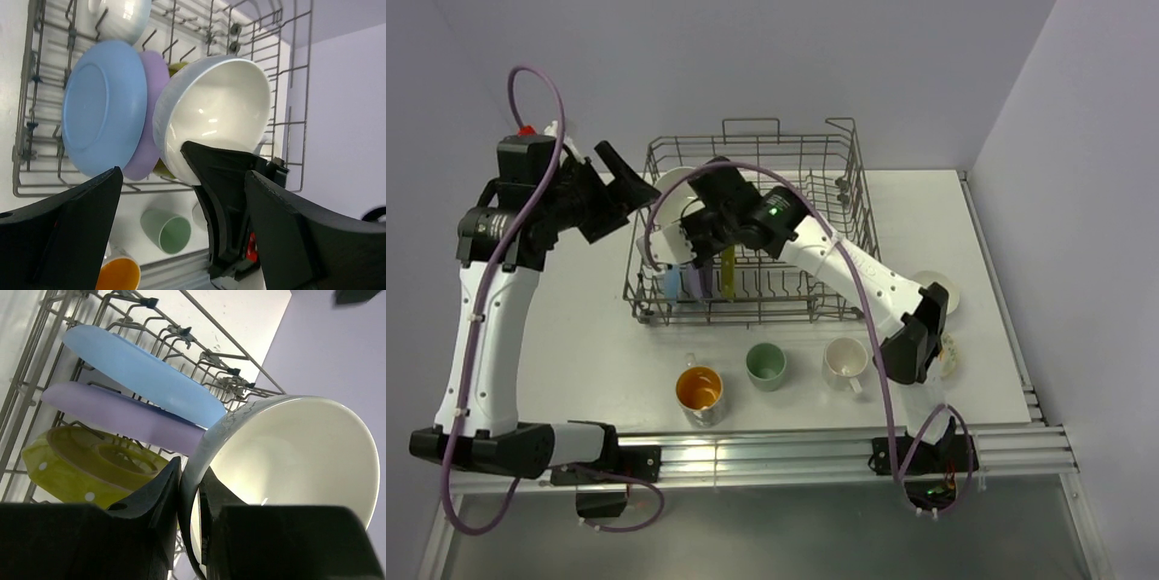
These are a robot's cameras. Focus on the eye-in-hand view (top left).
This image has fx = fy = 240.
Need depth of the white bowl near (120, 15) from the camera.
14.2 inches.

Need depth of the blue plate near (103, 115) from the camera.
11.3 inches.

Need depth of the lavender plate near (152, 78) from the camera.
11.3 inches.

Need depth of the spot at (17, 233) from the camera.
2.5 inches.

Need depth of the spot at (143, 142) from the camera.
11.4 inches.

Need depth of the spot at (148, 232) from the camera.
19.5 inches.

